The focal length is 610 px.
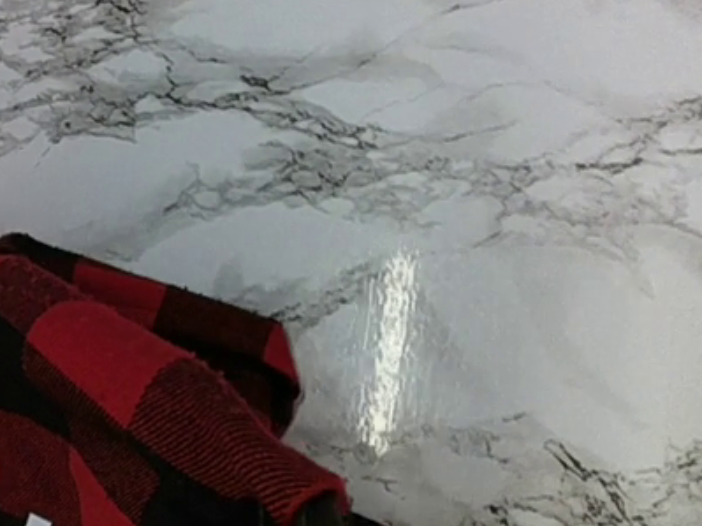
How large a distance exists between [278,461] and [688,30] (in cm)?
27.2

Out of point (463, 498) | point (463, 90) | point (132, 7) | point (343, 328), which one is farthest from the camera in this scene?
point (132, 7)

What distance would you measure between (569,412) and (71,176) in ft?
0.765

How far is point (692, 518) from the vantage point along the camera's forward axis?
18.9 cm

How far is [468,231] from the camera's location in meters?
0.231

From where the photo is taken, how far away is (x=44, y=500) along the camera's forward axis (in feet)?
0.514

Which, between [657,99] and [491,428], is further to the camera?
[657,99]

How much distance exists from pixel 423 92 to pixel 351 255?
78 millimetres

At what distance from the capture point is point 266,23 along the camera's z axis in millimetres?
271

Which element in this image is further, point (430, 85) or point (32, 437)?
point (430, 85)

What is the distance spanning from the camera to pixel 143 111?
0.263 meters

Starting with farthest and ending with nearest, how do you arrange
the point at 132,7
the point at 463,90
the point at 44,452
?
the point at 132,7 > the point at 463,90 > the point at 44,452

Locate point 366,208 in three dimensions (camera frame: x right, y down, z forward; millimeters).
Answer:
(6, -21, 238)

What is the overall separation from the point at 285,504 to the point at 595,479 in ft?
0.504

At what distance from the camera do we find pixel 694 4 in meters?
0.251

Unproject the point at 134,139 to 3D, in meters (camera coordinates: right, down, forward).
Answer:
(-0.098, -0.056, 0.259)

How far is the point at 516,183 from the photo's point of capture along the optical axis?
234 mm

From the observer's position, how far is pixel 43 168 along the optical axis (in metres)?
0.261

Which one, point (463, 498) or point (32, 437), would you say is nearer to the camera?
point (32, 437)

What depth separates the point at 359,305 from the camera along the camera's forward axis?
0.227 m

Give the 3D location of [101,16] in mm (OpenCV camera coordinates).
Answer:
(-131, -132, 286)

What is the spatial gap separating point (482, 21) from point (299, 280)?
14.4 cm
